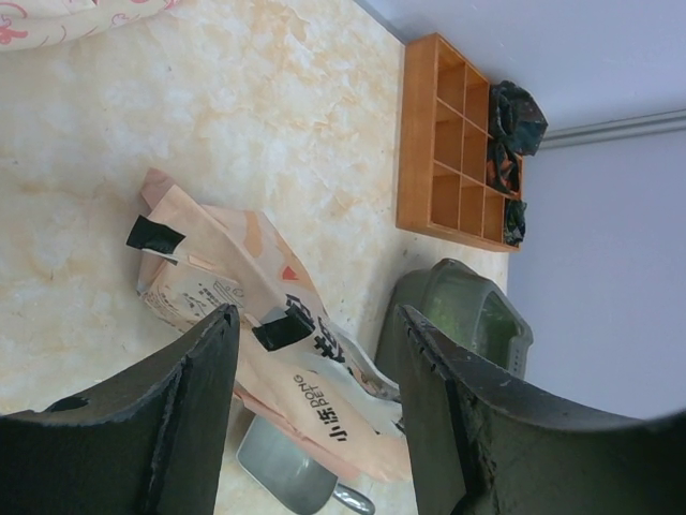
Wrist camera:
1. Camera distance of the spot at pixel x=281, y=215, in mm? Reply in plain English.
I'd say 470 millimeters.
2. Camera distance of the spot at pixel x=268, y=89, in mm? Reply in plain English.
I'd say 455 millimeters.
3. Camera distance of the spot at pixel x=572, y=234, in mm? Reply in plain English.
I'd say 959 millimeters.
